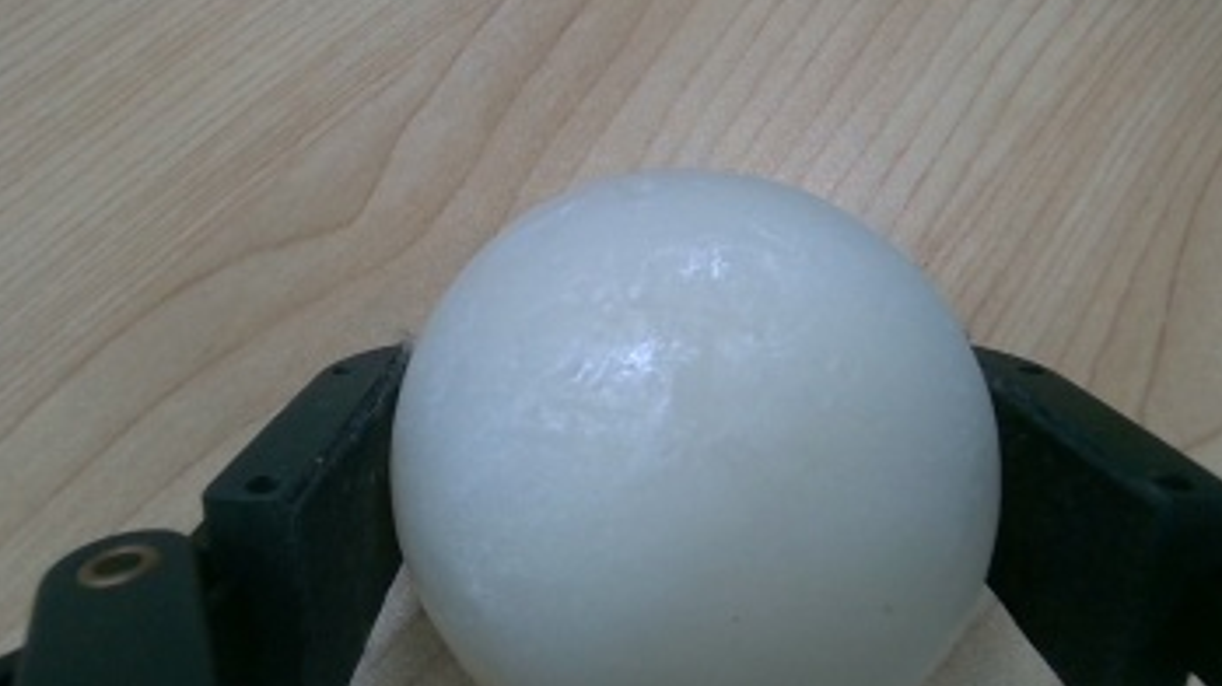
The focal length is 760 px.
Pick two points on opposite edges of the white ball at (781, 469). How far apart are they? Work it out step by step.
True span ≈ 5.8 cm
Edges: (393, 469), (996, 469)
Apparent span = 996 − 393 = 603 px
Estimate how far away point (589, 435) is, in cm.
6.5
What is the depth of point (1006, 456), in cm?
8.2
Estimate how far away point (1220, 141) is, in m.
0.126
